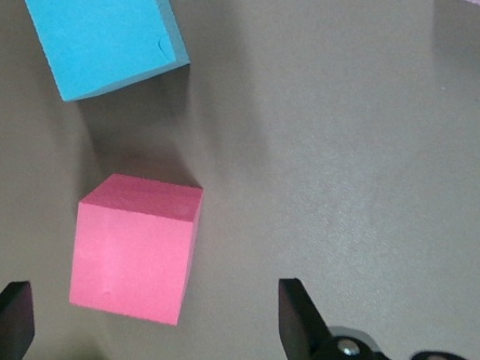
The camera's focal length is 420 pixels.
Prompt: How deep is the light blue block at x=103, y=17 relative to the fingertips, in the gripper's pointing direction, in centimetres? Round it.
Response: approximately 5 centimetres

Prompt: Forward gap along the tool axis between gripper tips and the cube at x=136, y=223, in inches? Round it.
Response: approximately 2 inches

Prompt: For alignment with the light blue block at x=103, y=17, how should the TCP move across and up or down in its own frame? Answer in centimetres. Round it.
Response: left: 3 centimetres, up: 11 centimetres

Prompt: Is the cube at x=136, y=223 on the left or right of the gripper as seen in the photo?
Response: left

